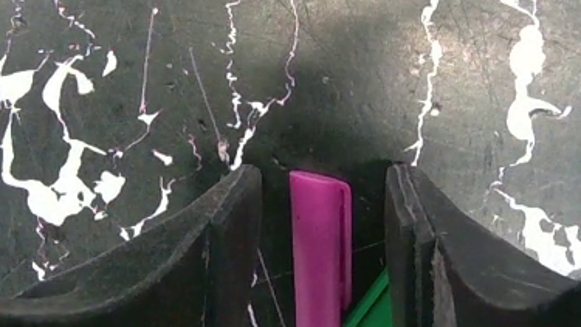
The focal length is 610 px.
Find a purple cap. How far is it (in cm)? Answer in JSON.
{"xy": [318, 199], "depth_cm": 14.6}
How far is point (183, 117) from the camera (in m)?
0.151
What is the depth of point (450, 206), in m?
0.111
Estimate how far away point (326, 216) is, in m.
0.147
